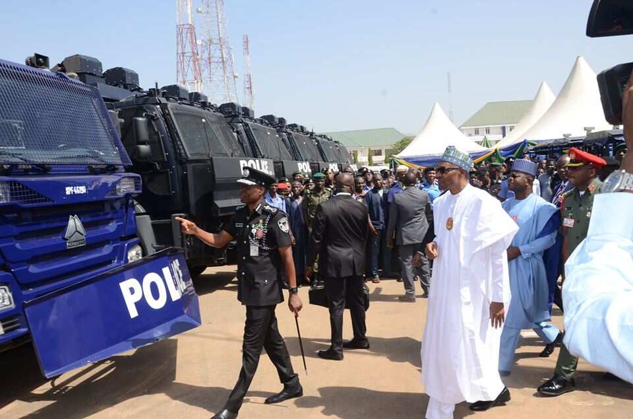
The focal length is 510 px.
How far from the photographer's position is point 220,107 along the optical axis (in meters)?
10.6

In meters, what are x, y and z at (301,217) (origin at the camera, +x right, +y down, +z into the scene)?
(-0.26, 0.13, 8.68)

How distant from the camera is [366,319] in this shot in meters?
6.46

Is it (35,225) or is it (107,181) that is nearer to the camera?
(35,225)

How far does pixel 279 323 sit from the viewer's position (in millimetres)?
6266

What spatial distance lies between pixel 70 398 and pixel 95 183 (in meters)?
1.81

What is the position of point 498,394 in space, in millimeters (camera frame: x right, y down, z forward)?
(1261, 1277, 3529)

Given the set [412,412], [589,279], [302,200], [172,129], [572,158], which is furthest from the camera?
[302,200]

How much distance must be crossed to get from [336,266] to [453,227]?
180 cm

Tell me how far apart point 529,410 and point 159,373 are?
10.4 feet

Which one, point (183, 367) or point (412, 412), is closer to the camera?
point (412, 412)

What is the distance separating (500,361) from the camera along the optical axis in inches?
169

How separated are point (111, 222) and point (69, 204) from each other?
605mm

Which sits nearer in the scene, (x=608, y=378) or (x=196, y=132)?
(x=608, y=378)

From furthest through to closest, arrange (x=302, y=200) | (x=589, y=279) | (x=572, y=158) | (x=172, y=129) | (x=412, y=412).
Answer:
(x=302, y=200)
(x=172, y=129)
(x=572, y=158)
(x=412, y=412)
(x=589, y=279)

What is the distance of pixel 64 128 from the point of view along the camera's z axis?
4863 millimetres

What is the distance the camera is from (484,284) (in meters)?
3.46

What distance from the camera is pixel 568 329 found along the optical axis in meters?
1.17

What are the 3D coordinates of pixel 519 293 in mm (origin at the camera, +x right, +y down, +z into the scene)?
(1738, 723, 4375)

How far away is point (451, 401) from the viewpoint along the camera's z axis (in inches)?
134

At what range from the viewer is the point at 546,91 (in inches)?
1394

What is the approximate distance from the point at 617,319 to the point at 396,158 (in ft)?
76.0

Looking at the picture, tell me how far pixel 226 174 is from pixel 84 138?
2.72 m
